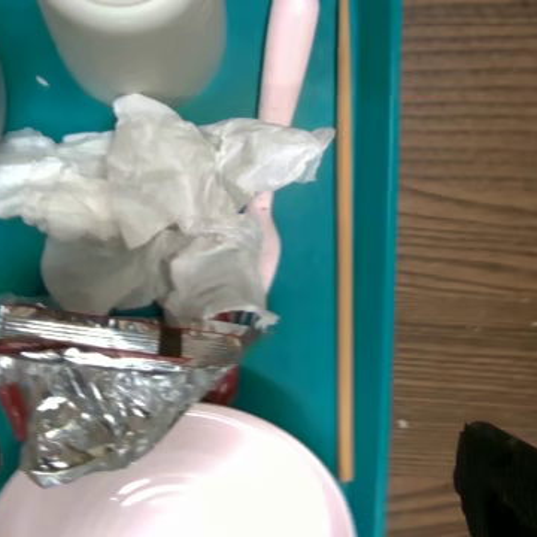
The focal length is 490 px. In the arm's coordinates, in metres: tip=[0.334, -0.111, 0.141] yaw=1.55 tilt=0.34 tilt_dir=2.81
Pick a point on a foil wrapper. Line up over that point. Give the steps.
Foil wrapper: at (99, 378)
Going straight down, the gripper lands at: (198, 322)
Offset right in the picture ≈ -0.039 m
Offset up in the picture ≈ -0.022 m
Picture right, in the arm's axes = (cos(yaw), sin(yaw)) = (cos(1.55), sin(1.55)) = (0.021, 1.000)
Picture up, in the arm's axes = (-sin(yaw), cos(yaw)) = (-1.000, 0.021)
Move = offset right × picture right + offset up × picture up = -0.039 × (0.021, 1.000) + (-0.022) × (-1.000, 0.021) = (0.021, -0.039) m
Target = tip + move = (0.334, -0.111) + (0.021, -0.039) = (0.355, -0.150) m
Distance to move = √(0.021² + (-0.039)²) = 0.044 m
Lined up before moving (within 0.02 m)? 0.044 ≥ 0.02, so no
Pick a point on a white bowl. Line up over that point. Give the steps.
White bowl: at (228, 479)
Going straight down, the gripper lands at: (198, 322)
Offset right in the picture ≈ 0.018 m
Offset up in the picture ≈ -0.096 m
Picture right, in the arm's axes = (cos(yaw), sin(yaw)) = (cos(1.55), sin(1.55)) = (0.021, 1.000)
Picture up, in the arm's axes = (-sin(yaw), cos(yaw)) = (-1.000, 0.021)
Move = offset right × picture right + offset up × picture up = 0.018 × (0.021, 1.000) + (-0.096) × (-1.000, 0.021) = (0.096, 0.016) m
Target = tip + move = (0.334, -0.111) + (0.096, 0.016) = (0.430, -0.095) m
Distance to move = √(0.096² + 0.016²) = 0.097 m
Lined up before moving (within 0.02 m)? 0.097 ≥ 0.02, so no
